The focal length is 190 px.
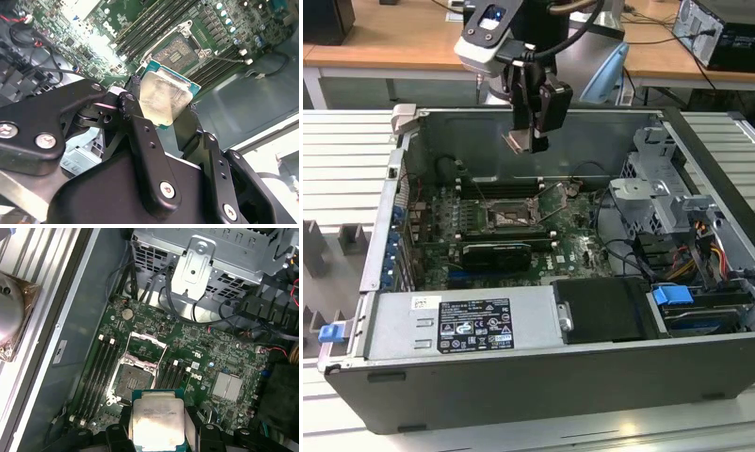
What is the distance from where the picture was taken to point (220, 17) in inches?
10.72

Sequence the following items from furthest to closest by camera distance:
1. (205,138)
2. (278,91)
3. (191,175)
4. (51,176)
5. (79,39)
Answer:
(79,39) > (278,91) > (205,138) > (191,175) > (51,176)

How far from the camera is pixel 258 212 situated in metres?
0.085

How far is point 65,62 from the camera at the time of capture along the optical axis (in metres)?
0.327

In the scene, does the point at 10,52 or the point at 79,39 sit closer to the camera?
the point at 10,52

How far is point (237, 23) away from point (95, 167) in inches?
11.86

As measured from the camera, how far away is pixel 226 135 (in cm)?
24.7

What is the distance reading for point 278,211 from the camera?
0.081 metres

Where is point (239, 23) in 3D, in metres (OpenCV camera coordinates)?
(0.137, -0.132, 0.277)

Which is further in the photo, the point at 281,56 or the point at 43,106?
the point at 281,56

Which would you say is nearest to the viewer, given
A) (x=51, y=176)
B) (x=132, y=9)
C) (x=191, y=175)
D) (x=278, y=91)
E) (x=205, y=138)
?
(x=51, y=176)

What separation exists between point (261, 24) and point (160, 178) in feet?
1.024

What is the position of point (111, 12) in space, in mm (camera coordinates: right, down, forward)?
(-55, -147, 273)

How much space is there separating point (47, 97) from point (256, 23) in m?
0.314

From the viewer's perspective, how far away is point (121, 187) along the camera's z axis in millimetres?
63

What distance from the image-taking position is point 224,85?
12.92 inches

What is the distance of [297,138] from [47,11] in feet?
1.817

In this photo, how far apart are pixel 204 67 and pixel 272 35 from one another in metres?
0.112

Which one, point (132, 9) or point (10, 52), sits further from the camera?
point (132, 9)

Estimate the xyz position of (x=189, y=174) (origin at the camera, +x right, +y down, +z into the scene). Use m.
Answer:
(0.019, 0.029, 0.084)

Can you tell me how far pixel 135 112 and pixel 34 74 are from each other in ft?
0.778

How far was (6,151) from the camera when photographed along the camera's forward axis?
0.053 metres

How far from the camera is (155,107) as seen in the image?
150 millimetres
